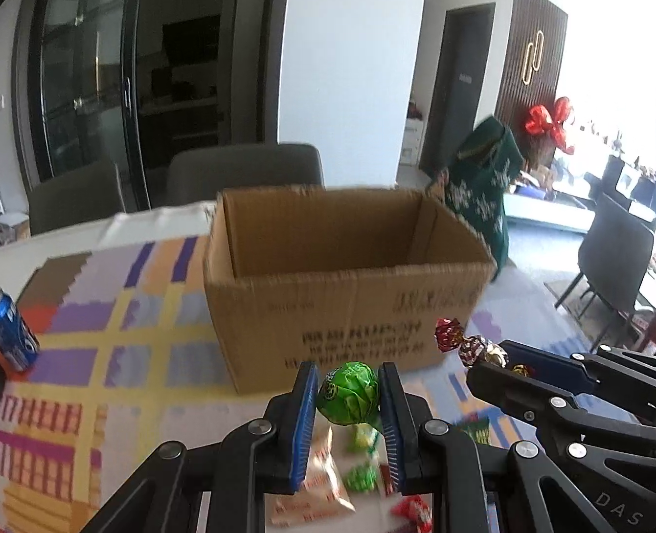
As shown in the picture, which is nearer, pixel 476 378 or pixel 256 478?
pixel 256 478

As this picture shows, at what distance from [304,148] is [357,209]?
41.1 centimetres

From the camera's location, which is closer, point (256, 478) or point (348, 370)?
point (256, 478)

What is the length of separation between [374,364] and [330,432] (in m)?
0.082

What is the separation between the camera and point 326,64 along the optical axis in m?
1.092

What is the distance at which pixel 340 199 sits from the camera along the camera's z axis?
0.318 m

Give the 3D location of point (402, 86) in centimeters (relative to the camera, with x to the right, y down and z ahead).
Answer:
(33.0, -85.2, 119.4)

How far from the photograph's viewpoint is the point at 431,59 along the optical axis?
9.186 ft

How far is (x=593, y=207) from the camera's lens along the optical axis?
2.285m

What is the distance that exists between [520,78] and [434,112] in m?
1.345

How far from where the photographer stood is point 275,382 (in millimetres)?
262

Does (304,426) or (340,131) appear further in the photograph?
(340,131)

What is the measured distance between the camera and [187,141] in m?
2.855

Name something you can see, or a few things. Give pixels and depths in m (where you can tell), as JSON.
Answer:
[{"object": "blue soda can", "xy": [9, 329]}, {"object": "patterned tablecloth", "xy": [106, 354], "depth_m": 0.290}, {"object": "open cardboard box", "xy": [341, 276], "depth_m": 0.196}, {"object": "green-wrapped lollipop", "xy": [349, 393], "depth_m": 0.104}]

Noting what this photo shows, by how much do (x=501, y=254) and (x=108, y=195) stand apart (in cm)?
91.3

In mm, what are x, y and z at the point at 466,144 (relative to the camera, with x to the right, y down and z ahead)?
(207, -193, 399)

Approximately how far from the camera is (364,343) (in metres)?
0.246

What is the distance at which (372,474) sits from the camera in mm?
199
